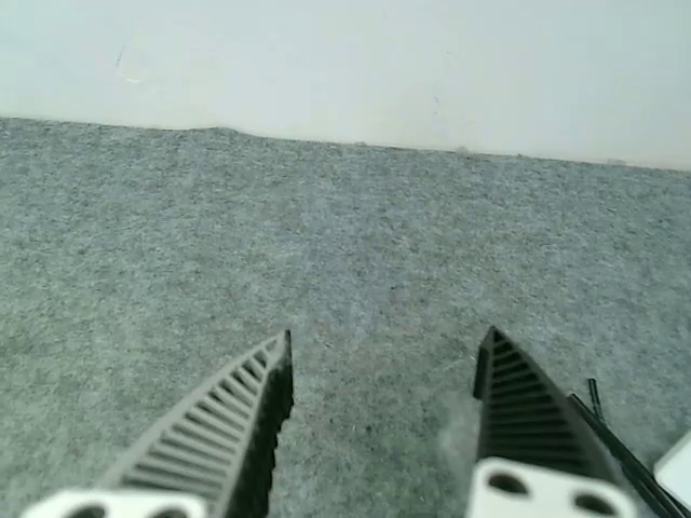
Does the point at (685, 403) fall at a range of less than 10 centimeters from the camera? No
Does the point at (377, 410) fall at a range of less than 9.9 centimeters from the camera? No
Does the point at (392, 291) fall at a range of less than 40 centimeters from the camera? Yes
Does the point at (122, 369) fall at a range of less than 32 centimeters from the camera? Yes
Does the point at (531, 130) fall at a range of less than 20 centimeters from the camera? No
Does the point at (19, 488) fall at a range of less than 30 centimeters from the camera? Yes
